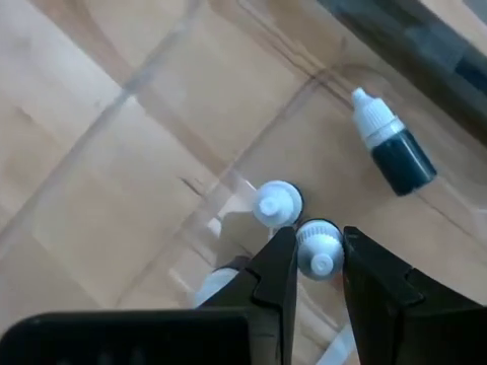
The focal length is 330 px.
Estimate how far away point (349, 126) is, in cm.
15.5
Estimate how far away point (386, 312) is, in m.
0.065
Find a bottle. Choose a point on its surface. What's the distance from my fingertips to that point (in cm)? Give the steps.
Where the fingertips would meet: pixel (318, 239), depth ≈ 10.9 cm
Bottle: pixel (402, 161), depth ≈ 13.4 cm
Ahead = object depth − fingertip depth = 13.4 − 10.9 = 2.5 cm
Right of the fingertips ≈ 3.7 cm
Down from the fingertips ≈ -2.7 cm
Distance = √(ahead² + right² + down²) = √(2.5² + 3.7² + (-2.7)²) = 5.2 cm
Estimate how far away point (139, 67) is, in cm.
16.5
